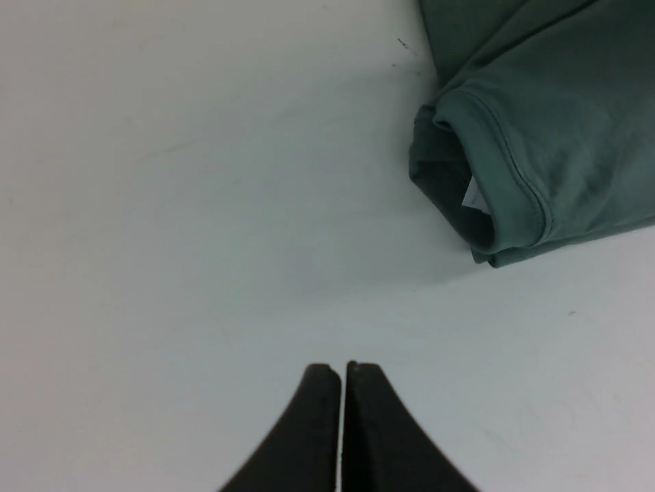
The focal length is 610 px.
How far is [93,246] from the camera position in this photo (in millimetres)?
334

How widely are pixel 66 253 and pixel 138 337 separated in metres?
0.059

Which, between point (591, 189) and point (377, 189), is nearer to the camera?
point (591, 189)

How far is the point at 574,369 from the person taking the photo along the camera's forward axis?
34.8 cm

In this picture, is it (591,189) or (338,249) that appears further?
(338,249)

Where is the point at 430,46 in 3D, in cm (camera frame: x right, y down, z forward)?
(5.6, -10.9, 33.8)

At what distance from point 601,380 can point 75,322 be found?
0.961ft

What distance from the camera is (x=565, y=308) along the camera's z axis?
349 mm

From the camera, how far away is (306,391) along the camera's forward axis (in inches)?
4.01

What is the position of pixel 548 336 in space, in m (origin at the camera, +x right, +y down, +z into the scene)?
(0.125, 0.051, 0.348)

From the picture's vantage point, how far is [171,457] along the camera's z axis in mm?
331

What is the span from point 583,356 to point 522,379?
1.48 inches

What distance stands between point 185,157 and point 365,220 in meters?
0.104

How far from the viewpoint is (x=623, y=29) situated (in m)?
0.310

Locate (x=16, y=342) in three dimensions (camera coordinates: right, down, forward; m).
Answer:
(-0.165, 0.051, 0.330)

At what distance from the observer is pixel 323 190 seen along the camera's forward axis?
342mm

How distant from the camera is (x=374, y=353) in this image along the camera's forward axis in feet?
1.119

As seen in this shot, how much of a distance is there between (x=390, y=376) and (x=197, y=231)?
133 mm

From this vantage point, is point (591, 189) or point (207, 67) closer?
point (591, 189)

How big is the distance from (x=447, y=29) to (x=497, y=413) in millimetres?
212

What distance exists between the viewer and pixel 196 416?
1.094 feet
